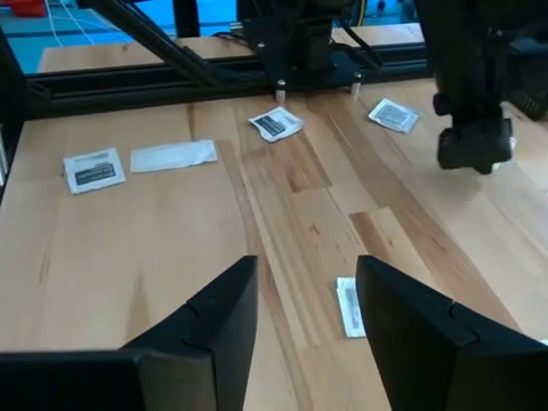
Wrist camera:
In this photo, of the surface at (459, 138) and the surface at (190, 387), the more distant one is the surface at (459, 138).
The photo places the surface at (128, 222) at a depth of 33.3 cm.
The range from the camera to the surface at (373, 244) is 33.0 cm.
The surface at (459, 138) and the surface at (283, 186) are 16.5 cm apart.
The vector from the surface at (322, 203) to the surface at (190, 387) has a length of 31.8 cm.
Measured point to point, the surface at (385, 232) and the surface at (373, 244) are 1.9 cm apart.
